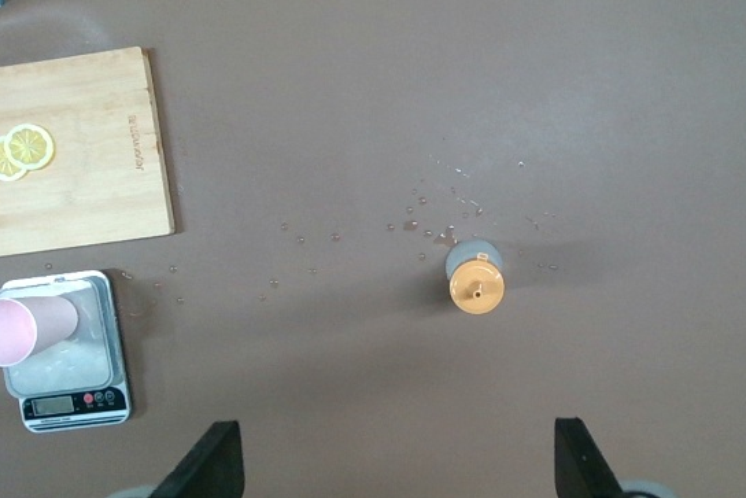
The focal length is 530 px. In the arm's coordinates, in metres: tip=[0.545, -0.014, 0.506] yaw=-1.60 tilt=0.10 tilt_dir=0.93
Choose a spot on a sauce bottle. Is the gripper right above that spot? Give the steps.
Sauce bottle: at (473, 280)
Spot straight below the gripper: (455, 258)
Offset right in the image: about 0.022 m
Offset up in the image: about -0.008 m
Image right, in the arm's axes = (cos(yaw), sin(yaw)) = (cos(-1.60), sin(-1.60)) = (-0.029, -1.000)
Image up, in the arm's axes = (-sin(yaw), cos(yaw)) = (1.000, -0.029)
Move = offset right * image right + offset up * image up = 0.022 * (-0.029, -1.000) + (-0.008) * (1.000, -0.029) = (-0.009, -0.022) m
Goal = tip + move = (0.545, -0.014) + (-0.009, -0.022) = (0.536, -0.036) m
Length of the move = sqrt((-0.009)^2 + (-0.022)^2) = 0.024 m
Lined up (within 0.02 m)? 0.024 >= 0.02, so no
